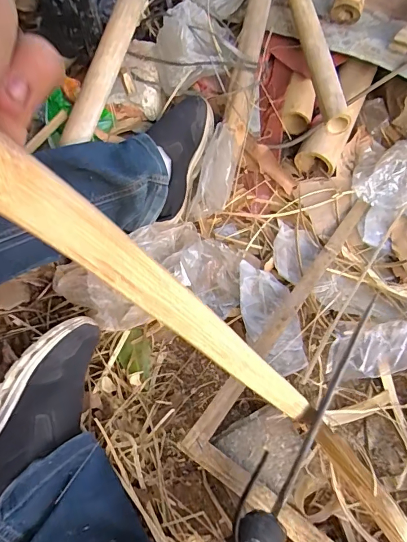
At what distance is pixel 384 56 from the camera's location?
766 mm

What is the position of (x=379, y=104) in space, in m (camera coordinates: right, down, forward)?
(0.360, -0.340, 0.852)

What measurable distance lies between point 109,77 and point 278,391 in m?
0.564

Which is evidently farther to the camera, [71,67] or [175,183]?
[71,67]

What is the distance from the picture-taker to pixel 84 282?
0.583m

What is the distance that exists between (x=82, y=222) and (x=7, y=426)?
1.323ft

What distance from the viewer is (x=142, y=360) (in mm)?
573

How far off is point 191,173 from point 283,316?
32.0 cm

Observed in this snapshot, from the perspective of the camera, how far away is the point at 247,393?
0.555 meters

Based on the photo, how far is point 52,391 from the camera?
1.602ft

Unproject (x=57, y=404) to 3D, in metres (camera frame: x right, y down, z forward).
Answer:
(-0.171, 0.157, 0.489)

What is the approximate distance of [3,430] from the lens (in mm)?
469

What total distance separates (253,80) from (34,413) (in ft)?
2.077

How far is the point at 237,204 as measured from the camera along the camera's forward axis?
2.363 feet

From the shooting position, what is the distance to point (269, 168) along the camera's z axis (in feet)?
2.454

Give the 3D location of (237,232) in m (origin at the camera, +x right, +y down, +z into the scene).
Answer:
(0.057, -0.064, 0.700)

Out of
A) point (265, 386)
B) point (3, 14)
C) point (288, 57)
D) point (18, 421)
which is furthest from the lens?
point (288, 57)

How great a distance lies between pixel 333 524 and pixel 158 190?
490 mm

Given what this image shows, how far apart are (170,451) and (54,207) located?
1.454 ft

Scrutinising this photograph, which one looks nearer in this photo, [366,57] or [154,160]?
[154,160]

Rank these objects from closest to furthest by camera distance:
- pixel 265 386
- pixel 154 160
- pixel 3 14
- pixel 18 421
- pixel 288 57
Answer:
pixel 3 14, pixel 265 386, pixel 18 421, pixel 154 160, pixel 288 57

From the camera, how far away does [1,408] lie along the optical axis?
1.568ft
